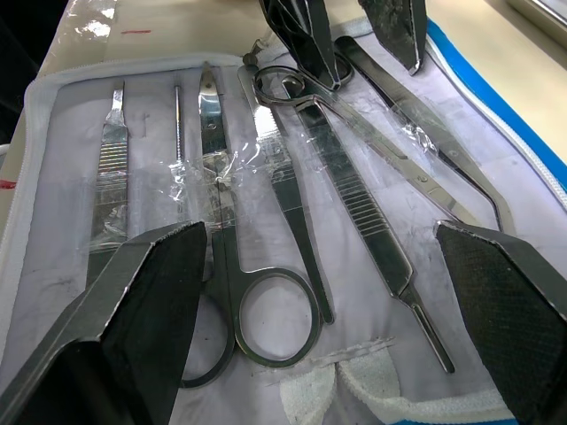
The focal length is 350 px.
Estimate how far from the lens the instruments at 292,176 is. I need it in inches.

4.5 in.

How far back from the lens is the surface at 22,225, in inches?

4.1 in.

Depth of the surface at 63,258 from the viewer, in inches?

3.9 in.

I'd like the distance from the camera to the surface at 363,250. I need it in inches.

3.9 in.

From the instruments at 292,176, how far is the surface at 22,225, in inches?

3.3 in.

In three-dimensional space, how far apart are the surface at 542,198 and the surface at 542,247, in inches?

0.7 in.

